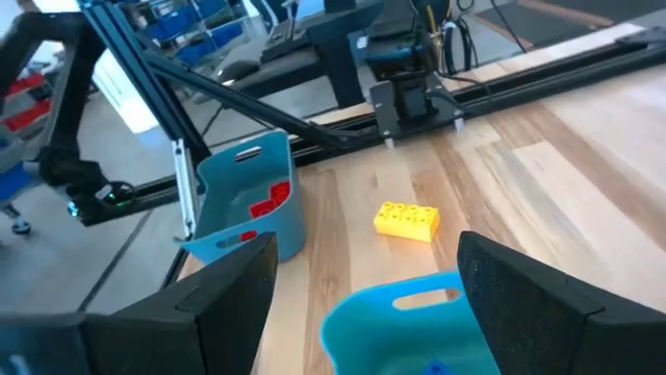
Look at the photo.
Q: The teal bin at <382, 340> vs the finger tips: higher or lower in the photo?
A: lower
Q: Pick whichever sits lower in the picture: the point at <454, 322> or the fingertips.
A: the point at <454, 322>
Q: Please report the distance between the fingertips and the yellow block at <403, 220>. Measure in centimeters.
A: 25.9 cm
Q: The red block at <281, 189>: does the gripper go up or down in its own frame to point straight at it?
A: down
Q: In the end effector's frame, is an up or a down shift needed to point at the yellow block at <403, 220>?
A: down
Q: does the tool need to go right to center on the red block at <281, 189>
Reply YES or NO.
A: NO
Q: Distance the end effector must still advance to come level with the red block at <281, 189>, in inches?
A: 13.8 in
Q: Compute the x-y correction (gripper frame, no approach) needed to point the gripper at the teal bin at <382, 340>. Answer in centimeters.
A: right by 2.2 cm, then down by 13.7 cm
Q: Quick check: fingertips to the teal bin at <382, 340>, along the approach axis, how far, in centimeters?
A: 9.8 cm
